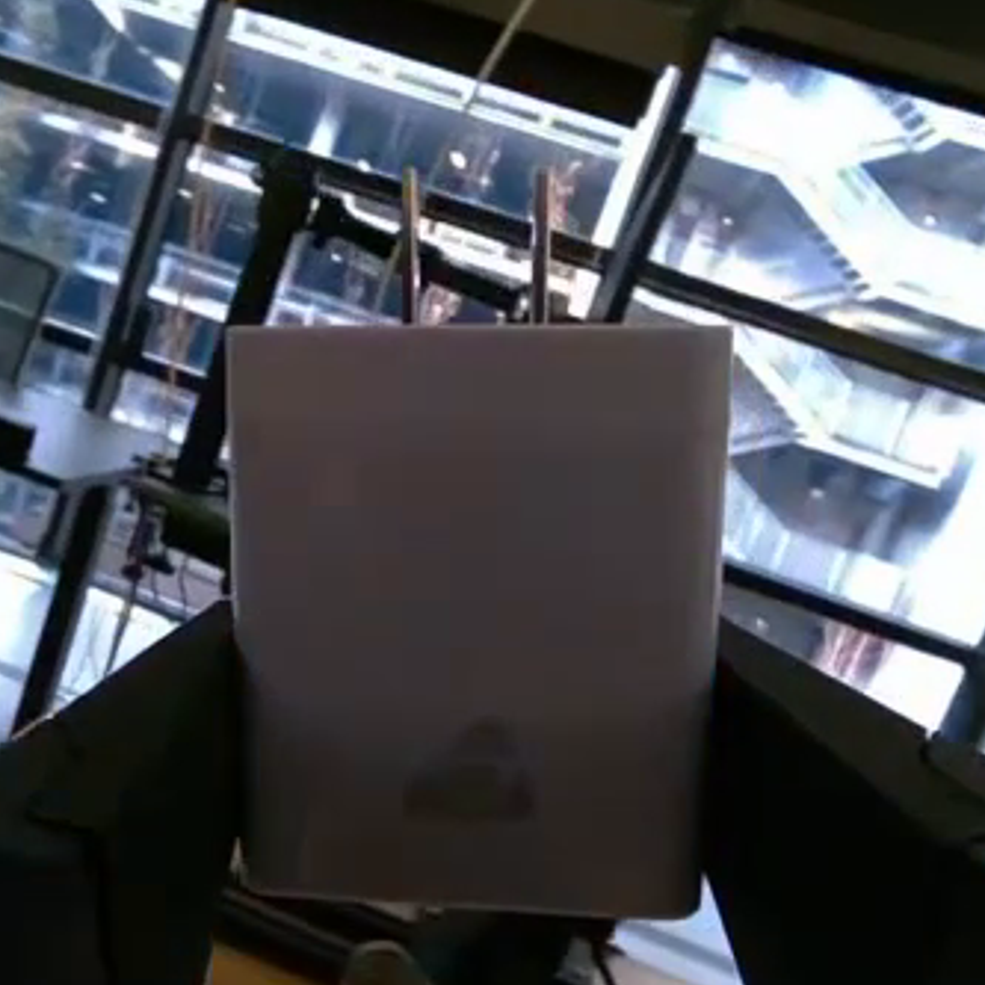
From the lens, the lavender charger block is about 0.088 meters away.
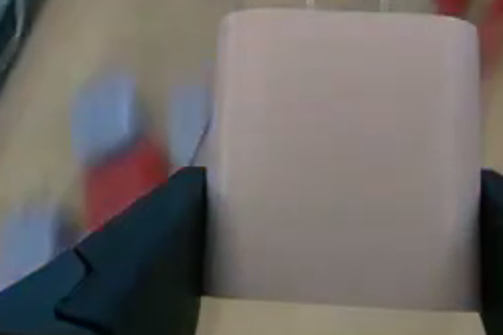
From the lens, the pale pink block is about 0.099 meters away.
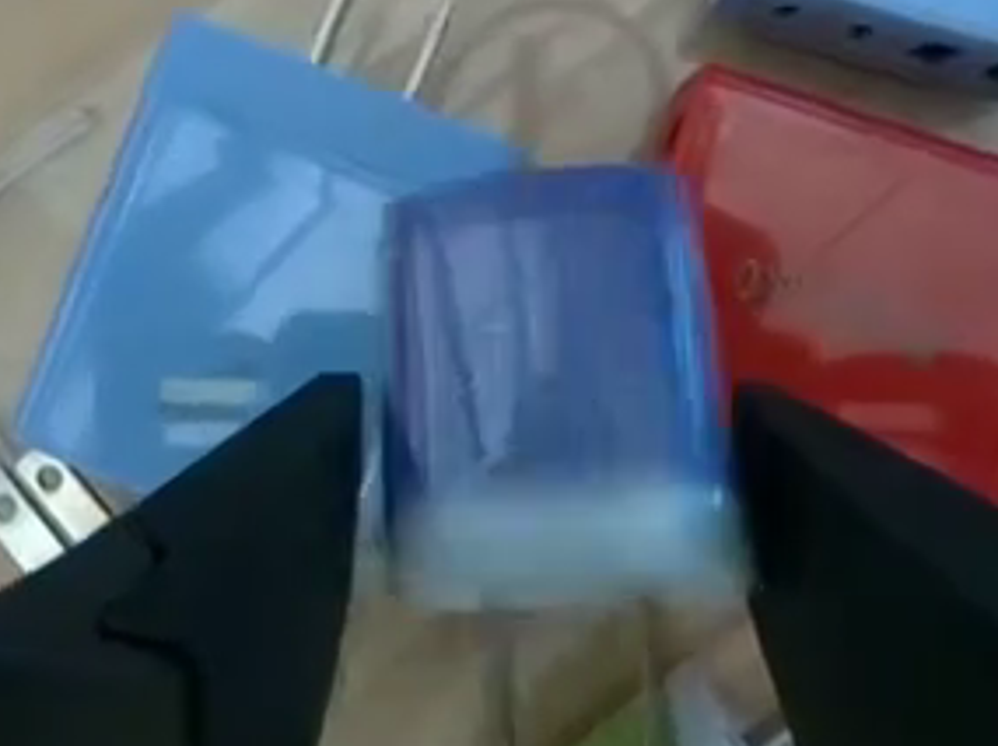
From the lens, the small blue block at (551, 390) is about 0.098 meters away.
